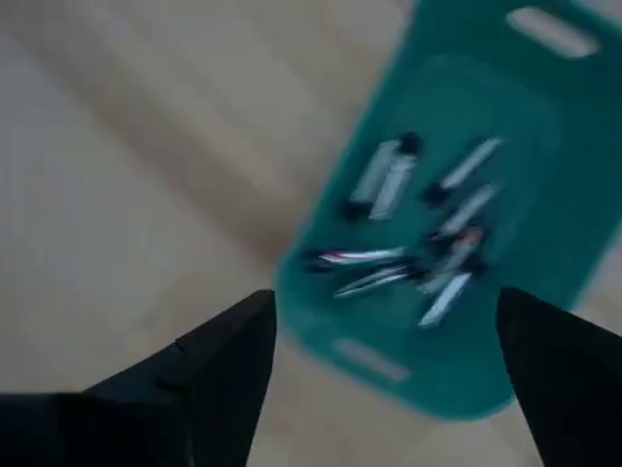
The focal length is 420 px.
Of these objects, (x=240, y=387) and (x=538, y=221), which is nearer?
(x=240, y=387)

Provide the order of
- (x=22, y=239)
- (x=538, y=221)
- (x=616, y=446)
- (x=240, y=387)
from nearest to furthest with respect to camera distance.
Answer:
1. (x=616, y=446)
2. (x=240, y=387)
3. (x=538, y=221)
4. (x=22, y=239)

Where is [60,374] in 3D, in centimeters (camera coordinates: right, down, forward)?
(-13.1, 7.4, 22.7)

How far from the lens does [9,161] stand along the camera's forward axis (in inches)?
8.52

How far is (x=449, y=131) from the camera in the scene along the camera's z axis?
0.656 feet

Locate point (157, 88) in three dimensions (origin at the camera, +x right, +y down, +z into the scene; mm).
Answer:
(-74, -70, 209)

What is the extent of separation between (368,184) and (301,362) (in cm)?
9.8

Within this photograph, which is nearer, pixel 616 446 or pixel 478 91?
pixel 616 446

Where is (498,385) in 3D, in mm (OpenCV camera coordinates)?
(75, 61, 163)

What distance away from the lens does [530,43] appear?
0.536 feet

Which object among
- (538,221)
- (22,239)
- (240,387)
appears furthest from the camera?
(22,239)

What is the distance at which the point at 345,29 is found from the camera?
0.660 feet

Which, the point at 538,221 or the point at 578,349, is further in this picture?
the point at 538,221

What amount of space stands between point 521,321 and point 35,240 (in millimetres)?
228

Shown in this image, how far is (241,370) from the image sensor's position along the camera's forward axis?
0.083 metres

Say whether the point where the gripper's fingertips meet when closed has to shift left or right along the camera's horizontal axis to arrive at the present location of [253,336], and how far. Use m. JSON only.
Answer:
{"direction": "left", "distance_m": 0.029}

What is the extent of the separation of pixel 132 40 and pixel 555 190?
213mm

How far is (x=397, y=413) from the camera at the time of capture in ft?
0.720

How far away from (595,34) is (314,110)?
118mm

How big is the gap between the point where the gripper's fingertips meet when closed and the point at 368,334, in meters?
0.108

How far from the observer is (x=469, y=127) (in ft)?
0.653

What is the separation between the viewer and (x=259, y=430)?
22.4 cm

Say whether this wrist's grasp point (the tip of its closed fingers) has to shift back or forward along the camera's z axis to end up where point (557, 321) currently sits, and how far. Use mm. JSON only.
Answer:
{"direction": "back", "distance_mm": 27}

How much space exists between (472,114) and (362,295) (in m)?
0.103

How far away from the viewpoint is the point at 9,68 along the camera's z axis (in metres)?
0.212

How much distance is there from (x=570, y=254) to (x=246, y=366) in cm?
14.1

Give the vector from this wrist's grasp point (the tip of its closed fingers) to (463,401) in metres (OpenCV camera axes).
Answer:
(0.046, 0.050, 0.062)
